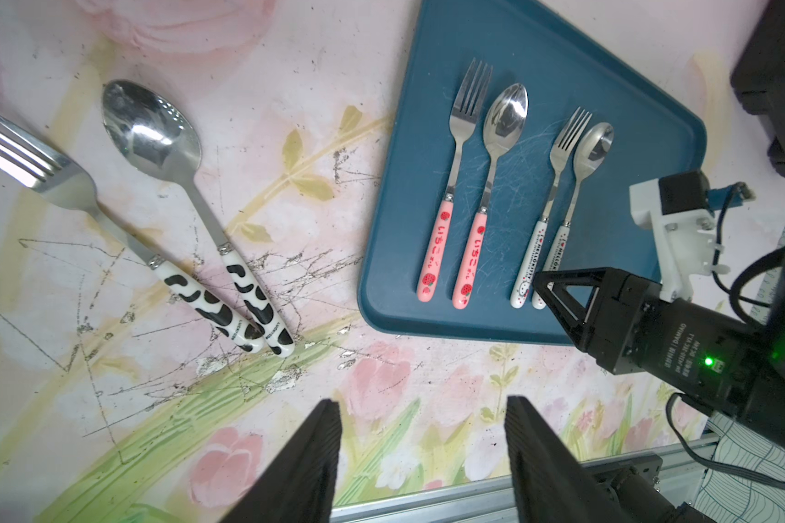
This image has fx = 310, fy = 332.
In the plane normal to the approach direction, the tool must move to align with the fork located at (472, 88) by 3.8 cm to the right and 7.9 cm up.
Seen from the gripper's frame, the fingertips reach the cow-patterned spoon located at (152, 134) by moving 14.7 cm to the left, 6.1 cm up and 11.1 cm forward.
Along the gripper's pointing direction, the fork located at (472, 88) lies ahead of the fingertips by 20.2 cm.
